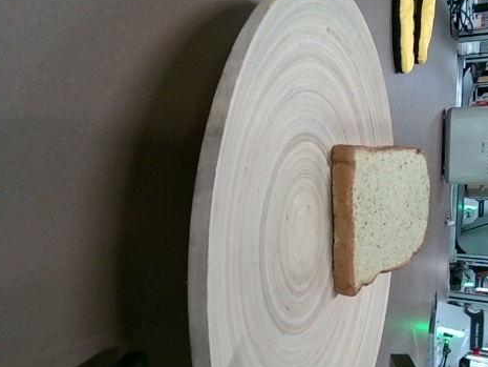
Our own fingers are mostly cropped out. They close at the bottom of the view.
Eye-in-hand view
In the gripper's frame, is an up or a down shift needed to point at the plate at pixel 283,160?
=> up
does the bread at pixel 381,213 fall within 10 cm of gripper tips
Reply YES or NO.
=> NO
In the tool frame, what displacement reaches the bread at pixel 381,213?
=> 80 mm right / 42 mm up / 174 mm forward
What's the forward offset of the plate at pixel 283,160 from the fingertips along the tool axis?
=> 79 mm
